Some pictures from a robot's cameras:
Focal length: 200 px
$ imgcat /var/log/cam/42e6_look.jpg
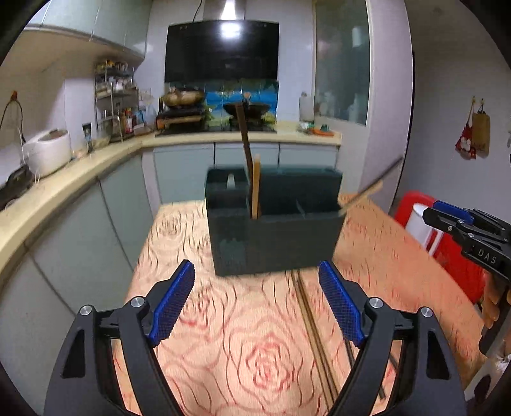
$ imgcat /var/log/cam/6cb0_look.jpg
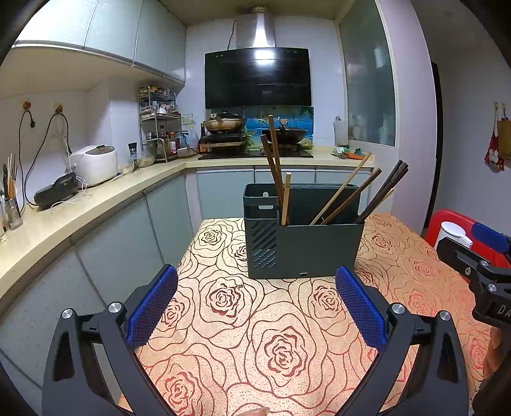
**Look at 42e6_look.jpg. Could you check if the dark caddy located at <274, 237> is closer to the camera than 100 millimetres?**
no

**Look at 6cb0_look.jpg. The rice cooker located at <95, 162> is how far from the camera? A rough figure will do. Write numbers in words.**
seven hundred eighteen millimetres

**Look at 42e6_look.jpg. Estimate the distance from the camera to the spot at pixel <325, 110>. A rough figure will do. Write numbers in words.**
one thousand two hundred fifty-seven millimetres

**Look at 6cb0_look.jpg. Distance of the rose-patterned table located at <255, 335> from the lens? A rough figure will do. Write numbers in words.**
two hundred forty-two millimetres

